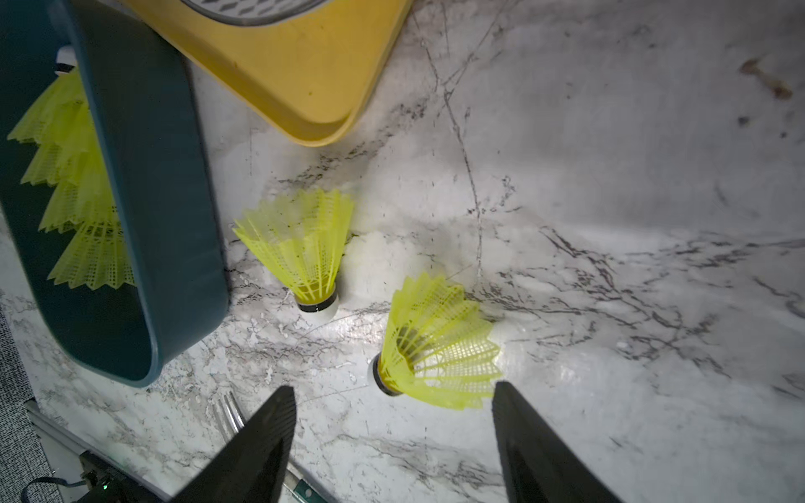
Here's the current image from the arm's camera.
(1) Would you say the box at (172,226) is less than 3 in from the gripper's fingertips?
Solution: nope
